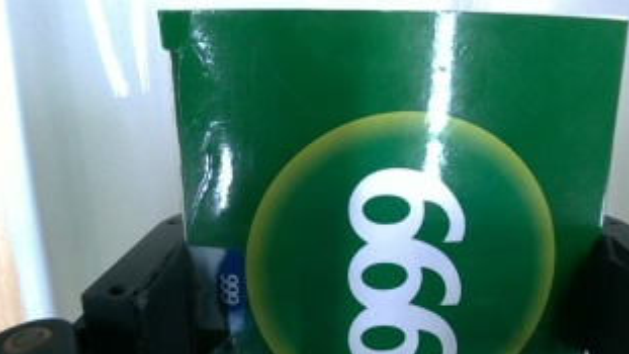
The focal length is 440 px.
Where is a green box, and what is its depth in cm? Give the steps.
Pixel: (395, 134)
Edge pixels: (189, 229), (598, 231)
Size in the image = √((598 - 189)² + (231 - 229)²) = 409 px
Physical size ≈ 7.4 cm
Depth = focal length × physical size / size in the image = 440 × 7.4 / 409 = 8.0 cm
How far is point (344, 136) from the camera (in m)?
0.073
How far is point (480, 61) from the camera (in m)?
0.071
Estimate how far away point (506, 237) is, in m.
0.078
